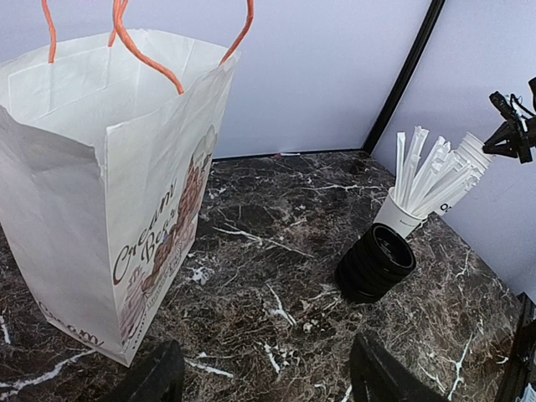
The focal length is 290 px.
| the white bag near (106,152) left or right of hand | left |
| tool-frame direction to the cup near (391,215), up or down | down |
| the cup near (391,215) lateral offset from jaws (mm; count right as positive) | +225 |
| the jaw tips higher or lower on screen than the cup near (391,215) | lower |
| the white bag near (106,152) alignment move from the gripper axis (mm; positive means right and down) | -58, -65 |
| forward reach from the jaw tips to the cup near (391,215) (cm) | 36 |
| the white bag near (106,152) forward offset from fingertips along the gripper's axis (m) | 0.03 |
